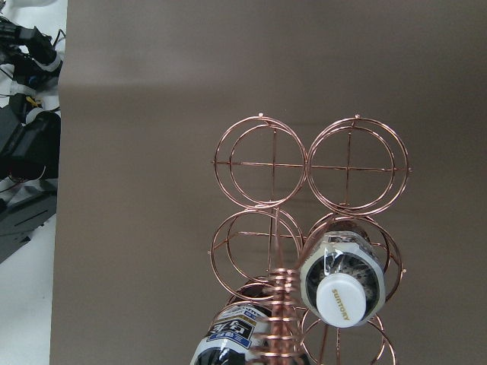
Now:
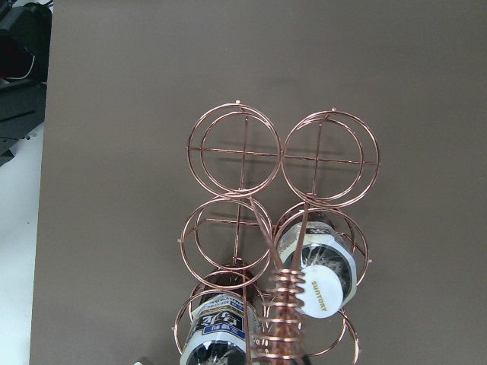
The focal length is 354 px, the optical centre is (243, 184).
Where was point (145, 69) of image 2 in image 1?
[138, 181]
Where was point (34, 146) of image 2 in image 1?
[48, 231]
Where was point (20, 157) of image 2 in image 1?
[35, 240]
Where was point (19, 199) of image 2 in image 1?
[35, 277]
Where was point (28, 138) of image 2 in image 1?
[42, 224]
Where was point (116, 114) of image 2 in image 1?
[114, 219]
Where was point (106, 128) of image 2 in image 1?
[107, 231]
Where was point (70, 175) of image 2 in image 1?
[77, 270]
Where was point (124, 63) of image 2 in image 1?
[120, 176]
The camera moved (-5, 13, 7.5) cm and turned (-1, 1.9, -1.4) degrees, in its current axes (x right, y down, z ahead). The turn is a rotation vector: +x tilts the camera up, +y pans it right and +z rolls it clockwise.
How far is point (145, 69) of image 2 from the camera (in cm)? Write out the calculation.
Match in image 1: (138, 181)
Lens distortion: small
Without the rotation = (138, 181) rotated by (1, -1.9, 1.4) degrees = (125, 172)
Disparity in y = 172 - 69 = 103 px
Pixels from centre = 172 - 184 = -12 px
Depth = (focal length * move down - pixels from centre * move ahead) / disparity = (354 * 13 - (-12) * 7.5) / 103 = (4602 - (-90)) / 103 = 4692 / 103 = 45.6 cm
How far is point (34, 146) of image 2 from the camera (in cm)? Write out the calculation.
Match in image 1: (48, 231)
Lens distortion: small
Without the rotation = (48, 231) rotated by (1, -1.9, 1.4) degrees = (32, 221)
Disparity in y = 221 - 146 = 75 px
Pixels from centre = 221 - 184 = 37 px
Depth = (focal length * move down - pixels from centre * move ahead) / disparity = (354 * 13 - 37 * 7.5) / 75 = (4602 - 277.5) / 75 = 4324.5 / 75 = 57.7 cm
